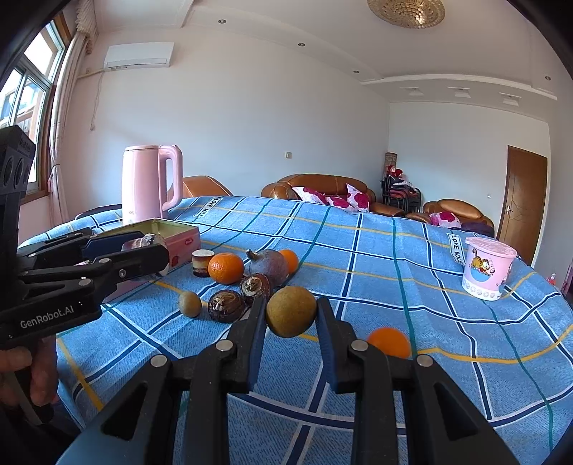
[request] Depth estimate for the spot at (x=150, y=243), please.
Options: 13.1 cm | 23.9 cm
[reply] 13.1 cm
[request] Can you tell how far the spot at (x=113, y=235) is from the camera?
Options: 114.3 cm | 56.0 cm | 27.5 cm | 13.5 cm
[reply] 13.5 cm
[request] Between the spot at (x=466, y=309) and the spot at (x=275, y=254), what's the distance?
Options: 18.0 cm | 27.2 cm
[reply] 27.2 cm
[request] I'd like the distance from the camera to the spot at (x=275, y=254).
Options: 118.0 cm | 26.1 cm | 71.3 cm | 43.1 cm
[reply] 26.1 cm
[request] If I'm looking through this camera, how far away is the spot at (x=466, y=309)?
Options: 21.8 cm | 39.0 cm
[reply] 21.8 cm
